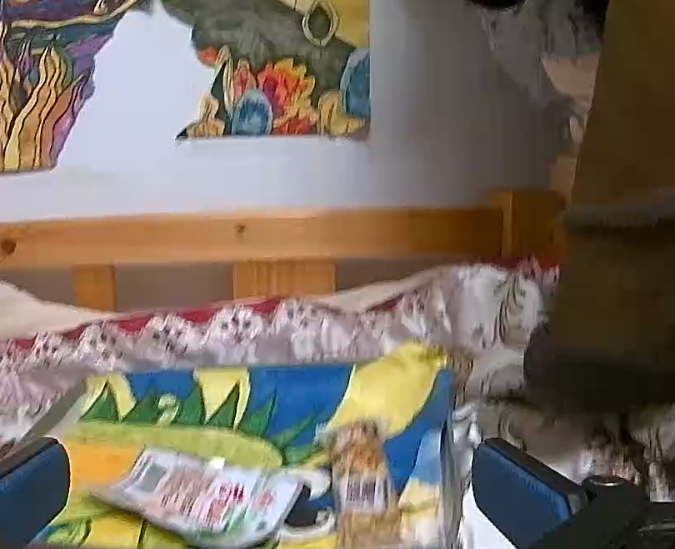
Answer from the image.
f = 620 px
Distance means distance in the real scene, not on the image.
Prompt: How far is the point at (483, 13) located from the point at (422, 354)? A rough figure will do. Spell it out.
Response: three hundred eighty-one millimetres

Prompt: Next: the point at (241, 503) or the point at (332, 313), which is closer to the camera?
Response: the point at (241, 503)

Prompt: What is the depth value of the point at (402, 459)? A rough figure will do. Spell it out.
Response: four hundred fifty-two millimetres

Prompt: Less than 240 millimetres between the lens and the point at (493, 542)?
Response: no

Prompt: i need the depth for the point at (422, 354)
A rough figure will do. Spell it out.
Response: five hundred thirty-nine millimetres

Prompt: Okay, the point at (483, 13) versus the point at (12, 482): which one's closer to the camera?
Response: the point at (12, 482)

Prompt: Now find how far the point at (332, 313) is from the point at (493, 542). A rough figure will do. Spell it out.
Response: three hundred nineteen millimetres

